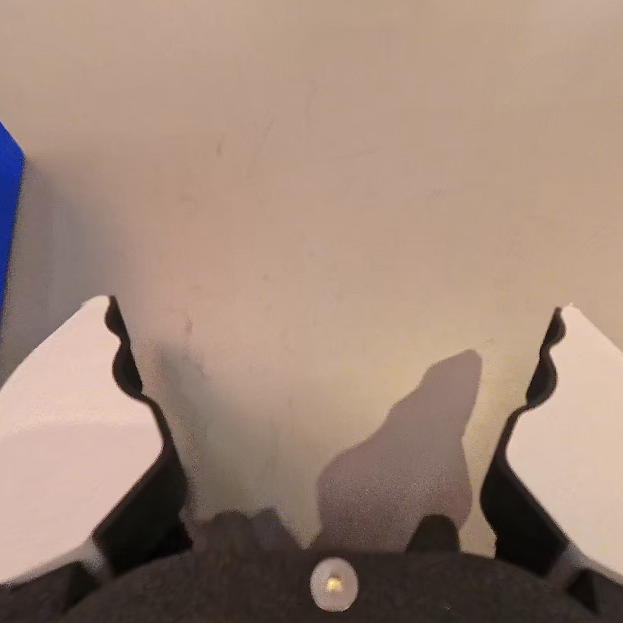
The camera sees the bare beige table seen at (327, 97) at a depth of twenty centimetres.
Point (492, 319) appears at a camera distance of seventeen centimetres.
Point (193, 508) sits fifteen centimetres from the camera.
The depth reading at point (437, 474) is fifteen centimetres.
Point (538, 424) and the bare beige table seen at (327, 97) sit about nineteen centimetres from each other.
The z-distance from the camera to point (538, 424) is seven centimetres.
